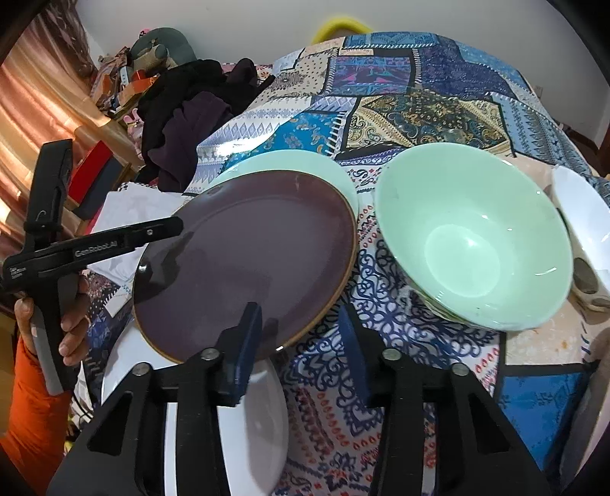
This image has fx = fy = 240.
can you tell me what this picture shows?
a black gripper is pointed at some plates and bowls sitting on a patterned fabric cover, with a hand in an orange sleeve holding a black device at the left and a pile of clothes behind.
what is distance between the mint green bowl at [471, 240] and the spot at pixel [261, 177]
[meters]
Around 0.196 meters.
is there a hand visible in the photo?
yes, there's a hand holding a black device on the left side.
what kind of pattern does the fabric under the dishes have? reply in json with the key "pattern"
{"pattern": "patchwork"}
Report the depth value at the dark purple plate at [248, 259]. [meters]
Around 0.179 meters.
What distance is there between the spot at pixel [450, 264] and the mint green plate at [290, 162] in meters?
Around 0.185 meters.
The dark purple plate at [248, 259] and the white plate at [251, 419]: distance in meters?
Around 0.118 meters.
